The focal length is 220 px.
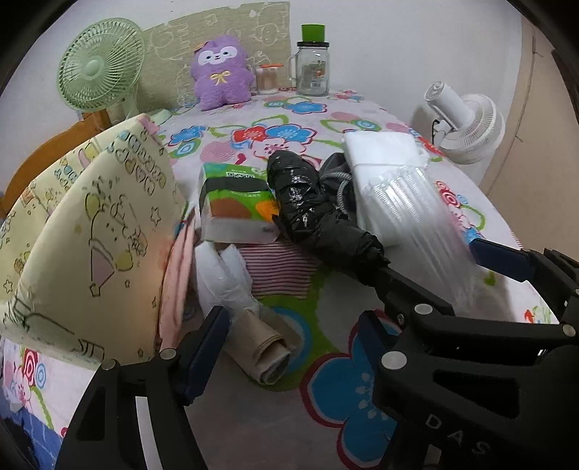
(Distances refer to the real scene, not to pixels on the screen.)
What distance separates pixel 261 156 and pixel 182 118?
0.320m

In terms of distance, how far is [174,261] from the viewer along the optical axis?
131 millimetres

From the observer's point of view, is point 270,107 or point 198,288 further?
point 270,107

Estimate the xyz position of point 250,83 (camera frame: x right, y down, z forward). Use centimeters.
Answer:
(-9.4, -38.1, 38.9)

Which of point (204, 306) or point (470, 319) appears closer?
point (470, 319)

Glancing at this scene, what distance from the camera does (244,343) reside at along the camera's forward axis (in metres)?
0.098

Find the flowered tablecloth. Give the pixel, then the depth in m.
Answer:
[326, 119], 0.308 m

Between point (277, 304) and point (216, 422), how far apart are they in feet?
0.261

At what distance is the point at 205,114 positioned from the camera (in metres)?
0.376

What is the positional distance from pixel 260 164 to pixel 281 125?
0.399 feet

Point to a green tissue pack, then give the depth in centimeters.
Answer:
[235, 203], 13.8 centimeters

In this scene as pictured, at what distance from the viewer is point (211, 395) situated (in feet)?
0.318

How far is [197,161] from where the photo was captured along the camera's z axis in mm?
241

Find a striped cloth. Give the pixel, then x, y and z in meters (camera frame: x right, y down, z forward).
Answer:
(279, 268), at (-0.008, 0.010, 0.146)

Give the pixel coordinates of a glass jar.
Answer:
(313, 71)

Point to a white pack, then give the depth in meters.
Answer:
(380, 150), 0.138 meters

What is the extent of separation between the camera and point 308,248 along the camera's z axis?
0.130 m

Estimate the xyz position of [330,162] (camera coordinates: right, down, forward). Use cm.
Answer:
(3.1, -7.4, 16.9)

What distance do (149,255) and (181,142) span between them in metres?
0.258

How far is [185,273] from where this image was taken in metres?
0.123

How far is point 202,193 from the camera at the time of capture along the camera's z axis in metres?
0.145

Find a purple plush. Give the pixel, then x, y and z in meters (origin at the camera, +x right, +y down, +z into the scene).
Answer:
[221, 78], at (-0.151, -0.373, 0.349)

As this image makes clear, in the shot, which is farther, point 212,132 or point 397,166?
point 212,132
